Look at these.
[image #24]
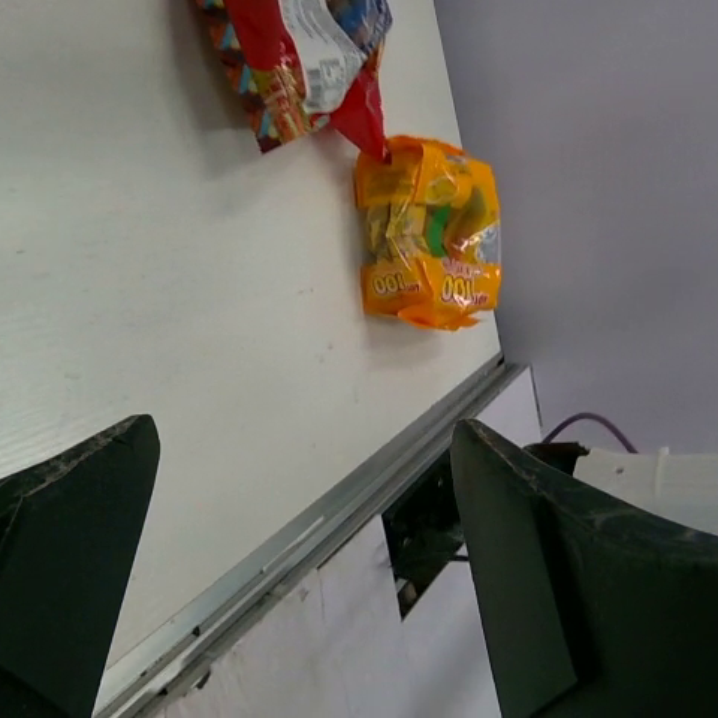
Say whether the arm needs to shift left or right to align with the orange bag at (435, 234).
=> right
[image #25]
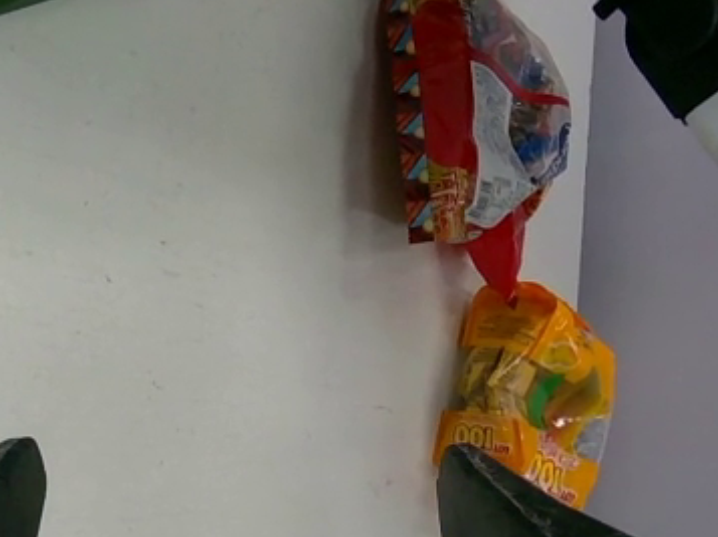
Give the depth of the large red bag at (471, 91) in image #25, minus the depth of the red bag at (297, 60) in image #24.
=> 11.1 centimeters
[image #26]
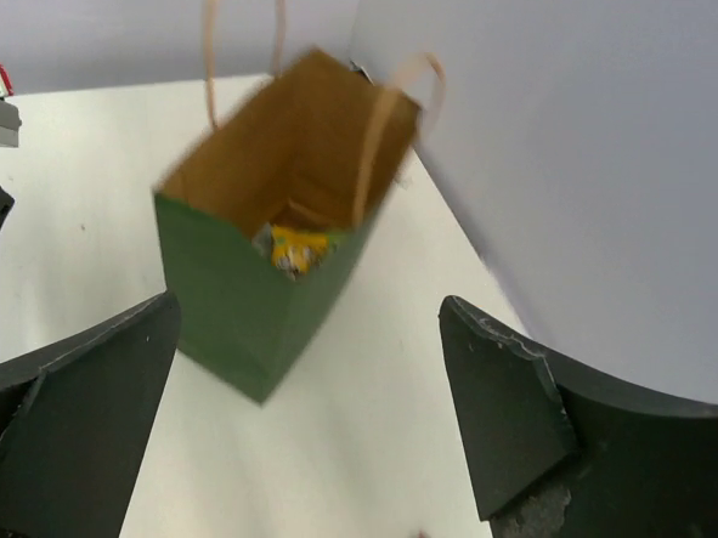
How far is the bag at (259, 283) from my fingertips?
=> around 16.7 centimeters
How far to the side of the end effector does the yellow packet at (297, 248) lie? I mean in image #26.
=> left 3.4 centimeters
